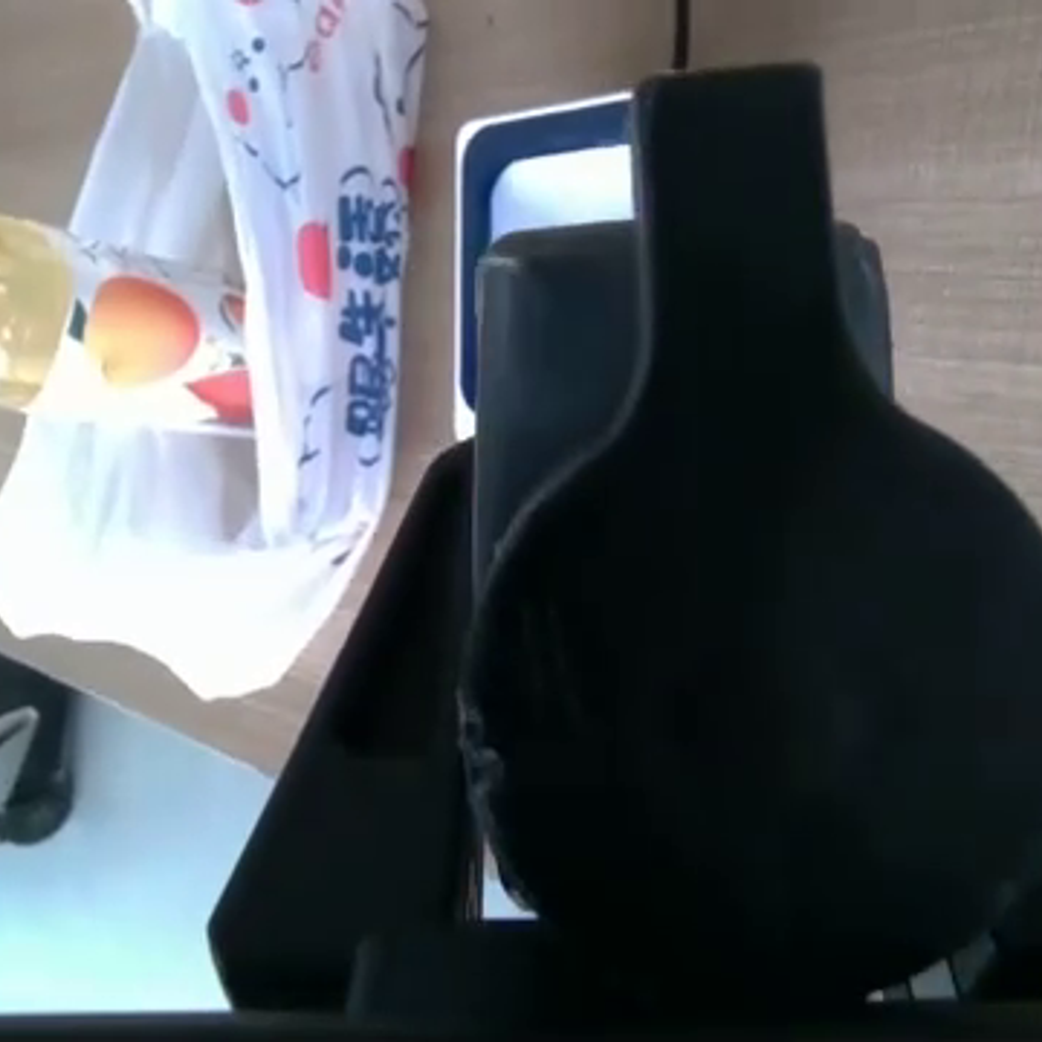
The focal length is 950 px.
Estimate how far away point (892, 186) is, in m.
0.288
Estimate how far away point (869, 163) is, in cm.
29.3
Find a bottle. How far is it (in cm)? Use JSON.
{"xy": [79, 331], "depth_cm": 33.4}
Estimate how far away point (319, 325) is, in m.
0.361
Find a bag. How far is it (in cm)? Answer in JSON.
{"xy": [247, 143], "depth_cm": 34.4}
